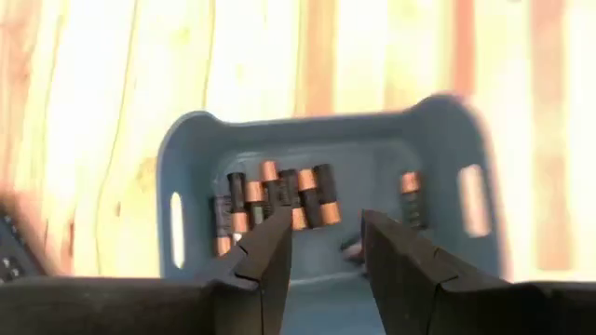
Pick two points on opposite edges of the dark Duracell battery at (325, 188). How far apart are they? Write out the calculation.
Physical size ≈ 4.7 cm
Edges: (322, 165), (332, 223)
Size in the image = √((332 - 322)² + (223 - 165)²) = 59 px
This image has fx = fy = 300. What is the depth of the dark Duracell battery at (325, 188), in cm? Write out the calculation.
Distance from the camera = focal length × physical size / size in the image = 300 × 4.7 / 59 = 23.9 cm
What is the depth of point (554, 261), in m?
0.258
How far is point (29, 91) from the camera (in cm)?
24.9
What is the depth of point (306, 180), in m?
0.237
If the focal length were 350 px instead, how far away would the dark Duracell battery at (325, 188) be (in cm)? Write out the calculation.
Distance from the camera = focal length × physical size / size in the image = 350 × 4.7 / 59 = 27.9 cm
